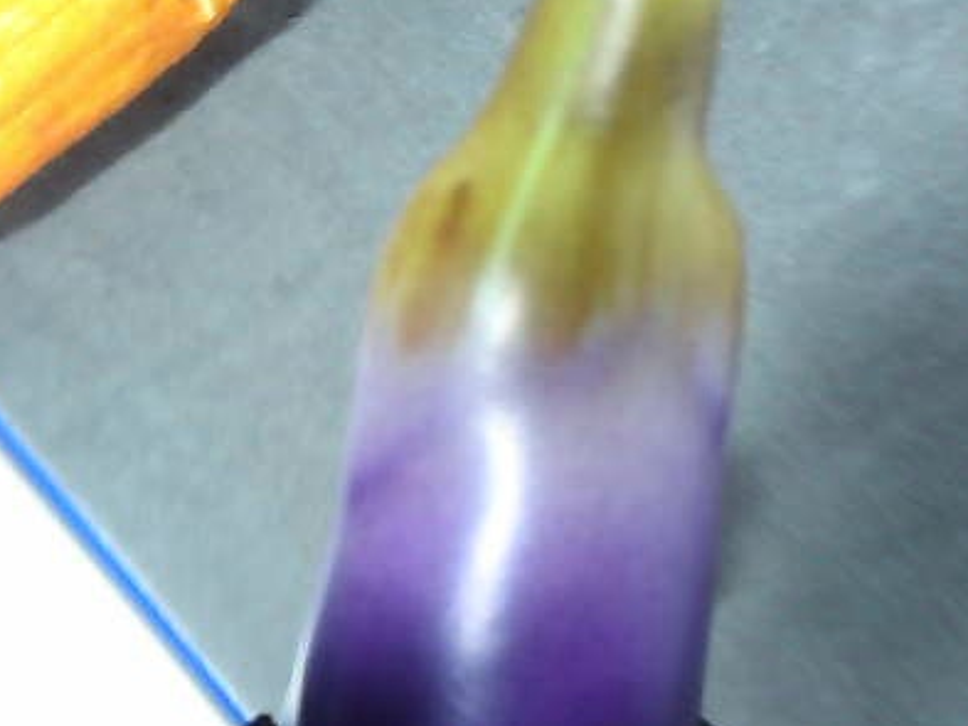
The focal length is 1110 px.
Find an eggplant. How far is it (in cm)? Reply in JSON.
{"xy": [520, 636], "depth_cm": 8.9}
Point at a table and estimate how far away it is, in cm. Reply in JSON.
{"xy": [964, 387], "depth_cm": 29.6}
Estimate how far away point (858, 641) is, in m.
0.300
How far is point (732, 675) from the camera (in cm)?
30.1
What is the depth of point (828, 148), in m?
0.291
